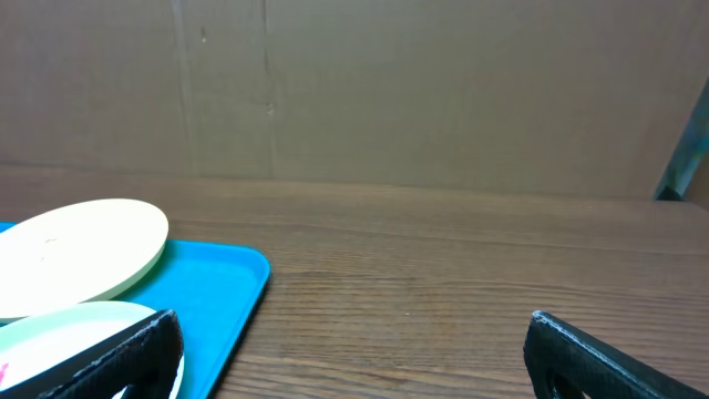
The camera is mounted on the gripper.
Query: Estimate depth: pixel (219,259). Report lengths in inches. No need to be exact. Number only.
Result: 16
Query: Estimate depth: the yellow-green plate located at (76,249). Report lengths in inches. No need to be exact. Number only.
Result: 16
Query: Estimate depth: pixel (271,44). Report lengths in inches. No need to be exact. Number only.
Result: 22
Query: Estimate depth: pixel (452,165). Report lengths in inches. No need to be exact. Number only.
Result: 24
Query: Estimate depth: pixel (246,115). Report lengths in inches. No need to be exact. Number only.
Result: 23
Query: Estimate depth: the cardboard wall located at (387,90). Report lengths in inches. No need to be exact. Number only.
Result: 22
